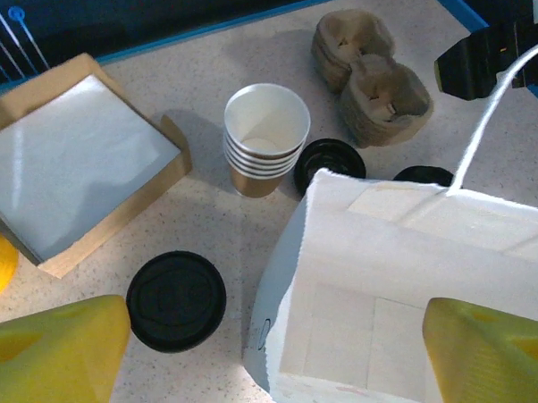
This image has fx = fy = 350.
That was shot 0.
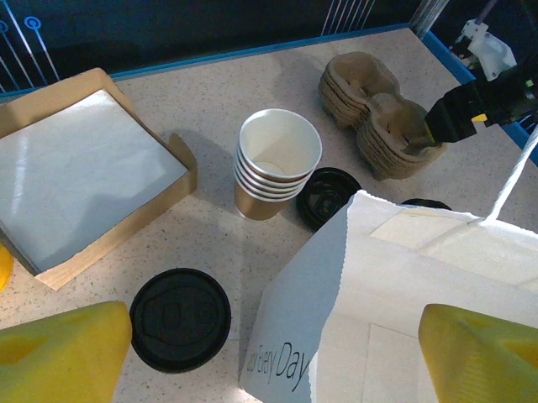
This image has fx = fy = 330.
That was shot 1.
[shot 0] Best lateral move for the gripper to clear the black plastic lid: right.
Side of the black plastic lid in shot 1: left.
